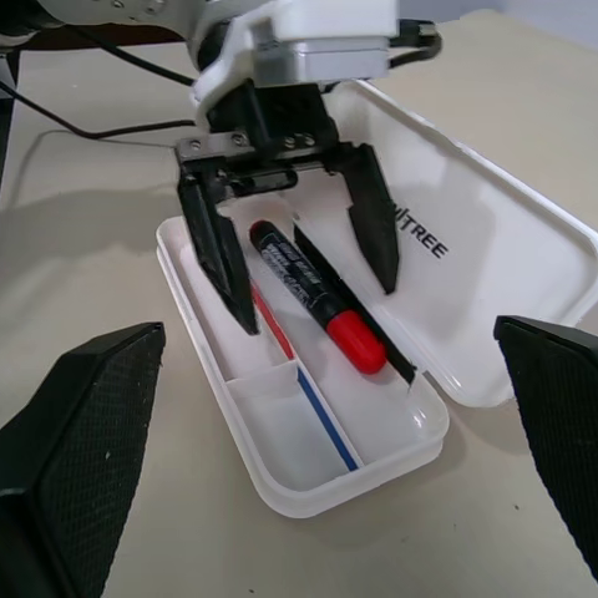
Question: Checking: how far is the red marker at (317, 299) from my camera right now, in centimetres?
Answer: ~25.5 centimetres

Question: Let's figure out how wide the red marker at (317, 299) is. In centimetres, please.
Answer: ~1.7 centimetres

